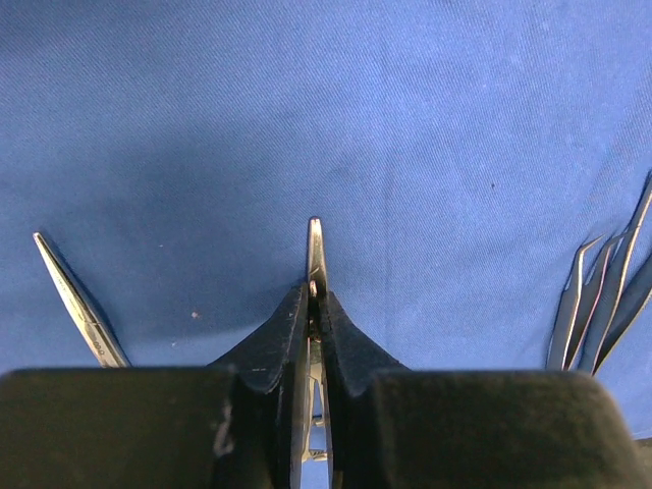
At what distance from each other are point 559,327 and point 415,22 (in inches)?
5.96

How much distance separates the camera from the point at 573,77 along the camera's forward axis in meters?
0.119

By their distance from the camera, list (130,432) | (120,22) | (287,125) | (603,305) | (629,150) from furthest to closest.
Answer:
(603,305) > (629,150) > (287,125) > (120,22) > (130,432)

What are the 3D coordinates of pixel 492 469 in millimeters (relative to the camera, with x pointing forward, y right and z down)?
(29, 13, 16)

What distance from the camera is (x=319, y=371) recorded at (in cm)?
16.9

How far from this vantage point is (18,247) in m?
0.118

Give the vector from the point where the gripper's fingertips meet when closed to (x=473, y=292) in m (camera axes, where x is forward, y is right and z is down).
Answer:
(0.013, 0.065, 0.000)

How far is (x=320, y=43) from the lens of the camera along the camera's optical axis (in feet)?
0.336

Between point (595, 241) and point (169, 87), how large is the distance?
16.2cm

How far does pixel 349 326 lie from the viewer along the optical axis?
104 mm

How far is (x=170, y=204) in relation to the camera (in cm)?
11.9

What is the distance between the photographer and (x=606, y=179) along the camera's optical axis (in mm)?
142

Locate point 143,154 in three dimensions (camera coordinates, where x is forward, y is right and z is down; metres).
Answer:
(0.110, -0.049, -0.026)

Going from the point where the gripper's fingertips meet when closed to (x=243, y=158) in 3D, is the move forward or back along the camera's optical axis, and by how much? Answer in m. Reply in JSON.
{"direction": "back", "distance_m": 0.033}

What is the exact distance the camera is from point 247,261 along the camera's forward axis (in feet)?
0.446

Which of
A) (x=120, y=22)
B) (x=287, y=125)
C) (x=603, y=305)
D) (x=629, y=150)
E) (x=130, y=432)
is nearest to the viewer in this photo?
(x=130, y=432)

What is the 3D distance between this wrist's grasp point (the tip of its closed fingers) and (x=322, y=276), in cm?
1.1

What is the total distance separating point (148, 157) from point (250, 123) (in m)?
0.030

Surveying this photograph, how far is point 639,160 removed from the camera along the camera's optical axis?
0.139m

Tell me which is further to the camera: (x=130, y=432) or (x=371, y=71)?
(x=371, y=71)

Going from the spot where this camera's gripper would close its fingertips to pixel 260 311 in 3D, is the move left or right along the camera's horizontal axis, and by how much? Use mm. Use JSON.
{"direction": "left", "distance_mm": 20}

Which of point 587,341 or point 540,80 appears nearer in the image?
point 540,80

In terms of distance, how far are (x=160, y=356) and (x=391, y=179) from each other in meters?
0.108

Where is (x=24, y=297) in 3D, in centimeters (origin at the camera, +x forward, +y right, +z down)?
(12.8, -9.6, 1.7)

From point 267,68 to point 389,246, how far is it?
0.071 meters

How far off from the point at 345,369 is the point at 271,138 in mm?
69

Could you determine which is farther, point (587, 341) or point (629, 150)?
point (587, 341)
